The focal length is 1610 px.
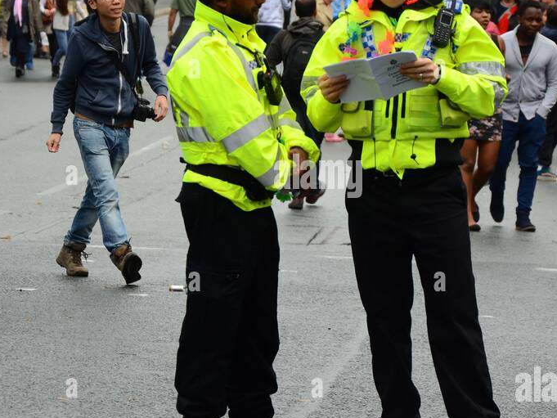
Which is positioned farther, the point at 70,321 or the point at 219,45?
the point at 70,321

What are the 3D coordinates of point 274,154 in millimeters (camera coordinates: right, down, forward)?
(-15, -202, 5948)

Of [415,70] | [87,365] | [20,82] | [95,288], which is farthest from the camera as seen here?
[20,82]

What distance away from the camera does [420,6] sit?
6062mm

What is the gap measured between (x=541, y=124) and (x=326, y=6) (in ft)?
24.2

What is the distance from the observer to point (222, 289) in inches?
236

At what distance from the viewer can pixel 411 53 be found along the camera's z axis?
226 inches

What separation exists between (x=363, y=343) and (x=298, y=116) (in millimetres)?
4729

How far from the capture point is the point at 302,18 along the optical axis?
13810 mm

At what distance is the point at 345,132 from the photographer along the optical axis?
246 inches

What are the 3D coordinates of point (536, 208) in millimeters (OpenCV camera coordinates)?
(2309, -7, 14416)

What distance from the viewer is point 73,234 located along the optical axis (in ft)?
34.0

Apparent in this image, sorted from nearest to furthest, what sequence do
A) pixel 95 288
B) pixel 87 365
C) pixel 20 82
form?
pixel 87 365 < pixel 95 288 < pixel 20 82

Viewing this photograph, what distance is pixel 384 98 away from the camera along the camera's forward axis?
588 centimetres

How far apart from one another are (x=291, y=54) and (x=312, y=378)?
18.3ft

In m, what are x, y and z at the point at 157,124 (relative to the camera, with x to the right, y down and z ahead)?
(-1.45, -1.01, 19.45)

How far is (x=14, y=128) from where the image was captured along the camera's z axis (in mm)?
18301

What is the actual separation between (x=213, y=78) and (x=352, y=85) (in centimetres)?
52

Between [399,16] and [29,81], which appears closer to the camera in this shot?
[399,16]

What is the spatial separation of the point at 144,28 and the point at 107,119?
64 centimetres

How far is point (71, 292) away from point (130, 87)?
1.36 m

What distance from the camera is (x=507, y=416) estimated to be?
7029 mm
